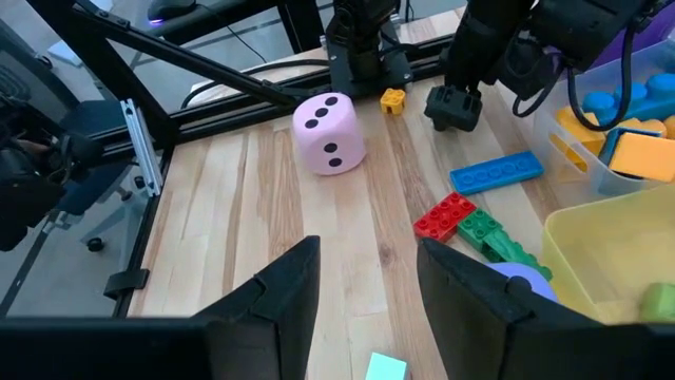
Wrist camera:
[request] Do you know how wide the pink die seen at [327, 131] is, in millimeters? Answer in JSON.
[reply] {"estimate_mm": 79}
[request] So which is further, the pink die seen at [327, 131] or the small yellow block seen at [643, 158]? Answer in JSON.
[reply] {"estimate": "pink die"}
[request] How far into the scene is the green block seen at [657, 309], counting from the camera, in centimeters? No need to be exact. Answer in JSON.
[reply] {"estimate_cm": 27}
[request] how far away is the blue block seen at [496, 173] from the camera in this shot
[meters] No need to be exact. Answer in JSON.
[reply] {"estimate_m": 0.40}
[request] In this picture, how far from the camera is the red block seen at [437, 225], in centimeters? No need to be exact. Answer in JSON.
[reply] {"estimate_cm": 37}
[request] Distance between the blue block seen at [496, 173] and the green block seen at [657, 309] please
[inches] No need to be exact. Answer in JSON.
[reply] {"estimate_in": 7}
